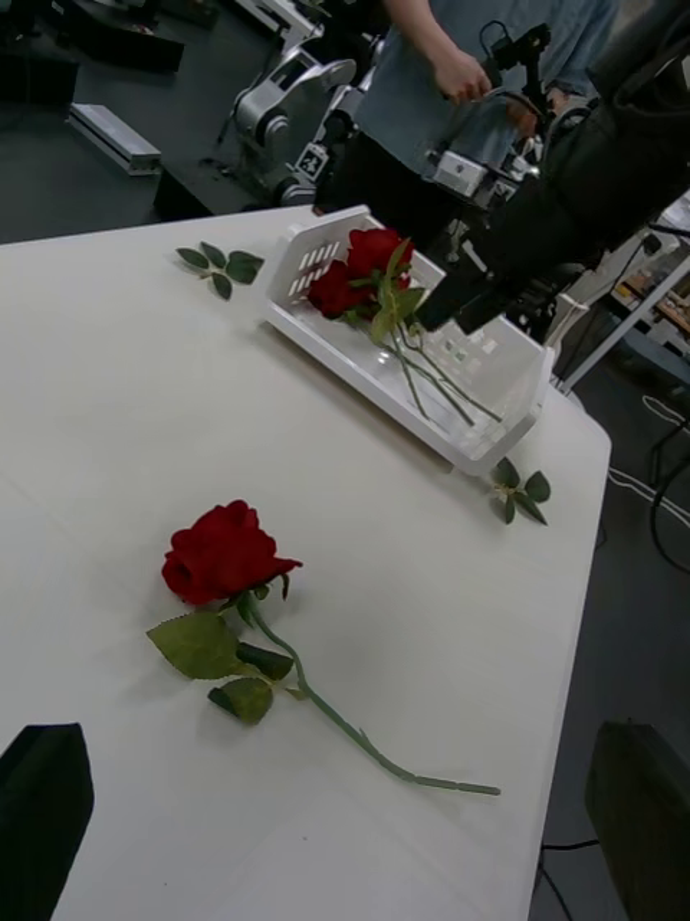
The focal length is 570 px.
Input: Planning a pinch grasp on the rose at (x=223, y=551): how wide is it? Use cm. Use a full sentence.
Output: The breadth of the rose at (x=223, y=551) is about 7.6 cm.
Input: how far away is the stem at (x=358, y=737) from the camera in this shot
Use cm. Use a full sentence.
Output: Measured from the camera, the stem at (x=358, y=737) is 41.1 cm away.
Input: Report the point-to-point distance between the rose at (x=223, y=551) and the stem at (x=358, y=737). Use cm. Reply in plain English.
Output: Straight-line distance, the rose at (x=223, y=551) to the stem at (x=358, y=737): 16.9 cm.
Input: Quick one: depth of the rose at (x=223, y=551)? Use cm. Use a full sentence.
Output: The camera depth at the rose at (x=223, y=551) is 39.5 cm.
